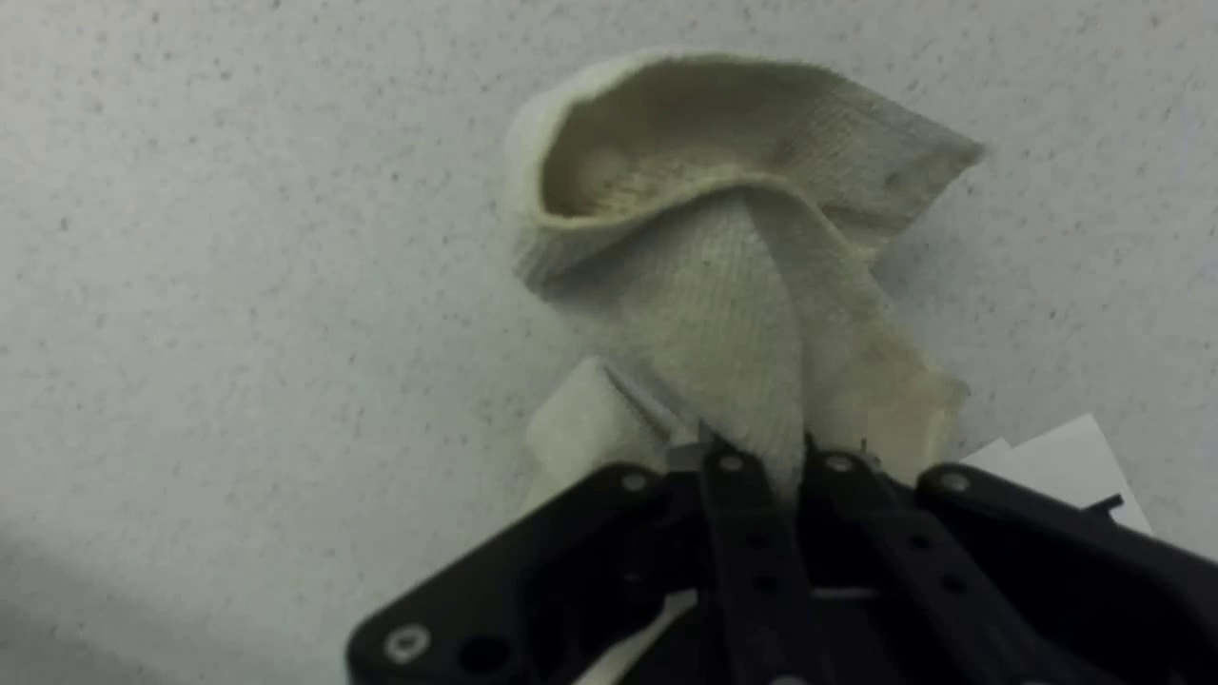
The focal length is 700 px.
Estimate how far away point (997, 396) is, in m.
0.237
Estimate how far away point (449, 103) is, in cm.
20.4
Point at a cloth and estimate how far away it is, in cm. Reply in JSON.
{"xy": [729, 239], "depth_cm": 14.4}
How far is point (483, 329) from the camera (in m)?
0.237
